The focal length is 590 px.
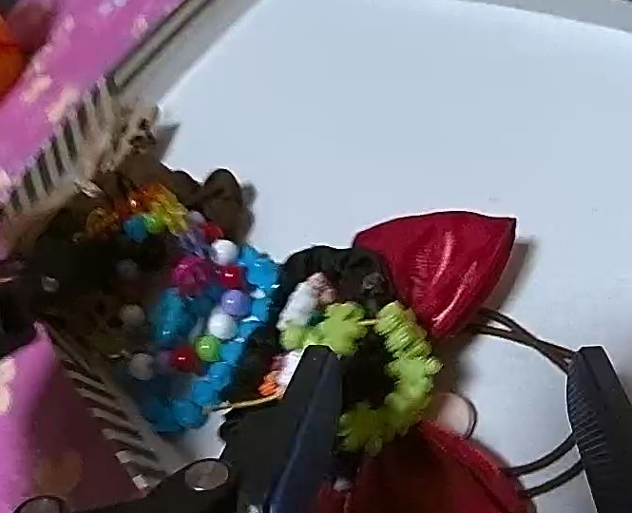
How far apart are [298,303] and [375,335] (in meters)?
0.022

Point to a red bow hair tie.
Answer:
(439, 500)

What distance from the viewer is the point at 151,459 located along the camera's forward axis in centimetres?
16.9

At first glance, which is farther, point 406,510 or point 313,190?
point 313,190

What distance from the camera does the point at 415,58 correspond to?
0.240m

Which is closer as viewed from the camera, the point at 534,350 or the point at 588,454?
the point at 588,454

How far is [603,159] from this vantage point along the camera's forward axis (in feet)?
0.560

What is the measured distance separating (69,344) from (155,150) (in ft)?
0.418

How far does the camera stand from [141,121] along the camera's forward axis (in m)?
0.284

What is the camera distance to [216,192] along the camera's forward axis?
22.8 cm

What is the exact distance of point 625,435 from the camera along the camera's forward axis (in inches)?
3.22

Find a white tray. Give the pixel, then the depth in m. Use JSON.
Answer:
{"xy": [534, 129], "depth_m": 0.190}

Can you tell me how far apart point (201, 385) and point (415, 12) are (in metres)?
0.191

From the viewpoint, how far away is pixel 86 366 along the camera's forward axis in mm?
203

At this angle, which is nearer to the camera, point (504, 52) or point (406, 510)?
point (406, 510)

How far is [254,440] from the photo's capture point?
93 mm

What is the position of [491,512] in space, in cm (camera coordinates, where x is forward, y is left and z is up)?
(12.2, -3.8, -6.0)

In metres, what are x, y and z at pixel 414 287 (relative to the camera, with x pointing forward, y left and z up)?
(0.150, -0.025, -0.008)

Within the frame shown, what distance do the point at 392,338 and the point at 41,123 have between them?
0.399m
